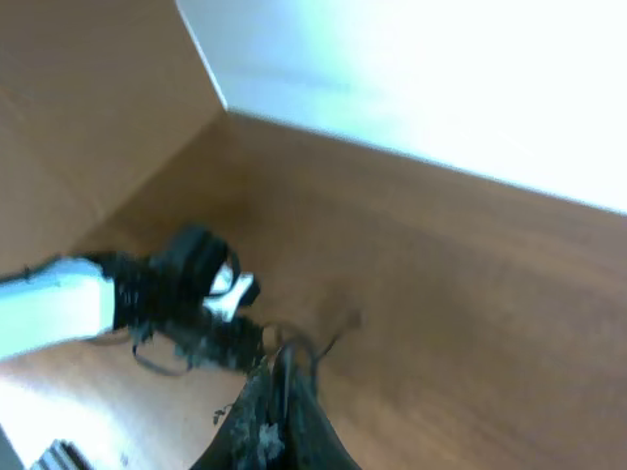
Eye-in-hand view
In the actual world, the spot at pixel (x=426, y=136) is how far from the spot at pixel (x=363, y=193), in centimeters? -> 15.0 cm or so.
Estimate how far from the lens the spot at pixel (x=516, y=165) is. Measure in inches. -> About 28.0 in.
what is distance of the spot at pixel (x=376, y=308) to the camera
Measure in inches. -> The camera is 25.3 in from the spot at pixel (x=376, y=308).
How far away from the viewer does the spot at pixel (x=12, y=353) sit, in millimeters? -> Looks like 295 mm.
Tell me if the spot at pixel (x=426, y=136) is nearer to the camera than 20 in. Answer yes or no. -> No.
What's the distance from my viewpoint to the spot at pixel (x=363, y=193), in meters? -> That's 0.796 m.
